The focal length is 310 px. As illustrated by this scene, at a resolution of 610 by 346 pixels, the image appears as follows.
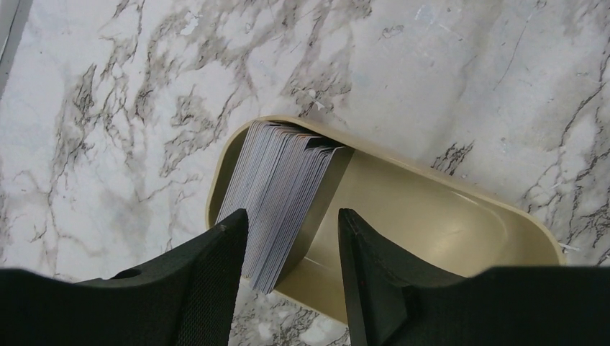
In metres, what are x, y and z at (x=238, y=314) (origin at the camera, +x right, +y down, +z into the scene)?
(-0.056, 0.111, 0.251)

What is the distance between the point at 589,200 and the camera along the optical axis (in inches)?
6.96

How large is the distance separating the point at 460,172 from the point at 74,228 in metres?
0.32

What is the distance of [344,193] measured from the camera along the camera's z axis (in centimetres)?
20.6

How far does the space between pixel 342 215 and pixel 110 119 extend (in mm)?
215

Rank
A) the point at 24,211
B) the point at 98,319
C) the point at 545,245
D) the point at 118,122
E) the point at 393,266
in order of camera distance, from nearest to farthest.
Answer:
1. the point at 98,319
2. the point at 393,266
3. the point at 545,245
4. the point at 118,122
5. the point at 24,211

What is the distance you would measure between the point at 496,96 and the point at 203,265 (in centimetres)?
18.1

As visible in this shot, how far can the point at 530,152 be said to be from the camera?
0.18 meters

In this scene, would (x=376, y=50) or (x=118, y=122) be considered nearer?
(x=376, y=50)

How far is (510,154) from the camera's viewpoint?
18.2 cm

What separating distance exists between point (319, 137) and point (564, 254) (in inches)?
6.47

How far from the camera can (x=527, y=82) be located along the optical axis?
17.4 cm

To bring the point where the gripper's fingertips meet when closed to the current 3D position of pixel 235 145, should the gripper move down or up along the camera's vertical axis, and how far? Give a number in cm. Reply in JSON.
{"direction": "up", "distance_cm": 3.6}

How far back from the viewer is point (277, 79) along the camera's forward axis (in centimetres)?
20.8

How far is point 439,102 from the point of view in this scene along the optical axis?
7.34 inches

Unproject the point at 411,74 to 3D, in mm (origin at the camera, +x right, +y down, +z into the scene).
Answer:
(63, -62, 187)

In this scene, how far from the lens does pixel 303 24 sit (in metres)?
0.20

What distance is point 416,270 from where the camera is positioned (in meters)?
0.07

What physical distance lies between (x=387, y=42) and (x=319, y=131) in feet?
0.24

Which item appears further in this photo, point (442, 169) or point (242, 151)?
point (442, 169)

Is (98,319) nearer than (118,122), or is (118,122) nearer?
(98,319)

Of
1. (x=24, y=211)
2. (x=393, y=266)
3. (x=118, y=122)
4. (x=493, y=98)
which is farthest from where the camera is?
(x=24, y=211)

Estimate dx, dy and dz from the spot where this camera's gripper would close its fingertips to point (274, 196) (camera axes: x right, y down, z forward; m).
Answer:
(-0.010, -0.009, 0.008)

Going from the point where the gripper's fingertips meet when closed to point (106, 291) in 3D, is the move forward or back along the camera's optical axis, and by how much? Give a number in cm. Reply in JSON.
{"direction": "back", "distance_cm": 10.7}

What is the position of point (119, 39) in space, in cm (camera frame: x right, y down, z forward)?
(-14.2, -10.3, 23.2)

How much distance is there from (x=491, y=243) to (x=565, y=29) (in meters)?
0.12

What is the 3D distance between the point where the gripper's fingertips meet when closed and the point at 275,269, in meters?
0.04
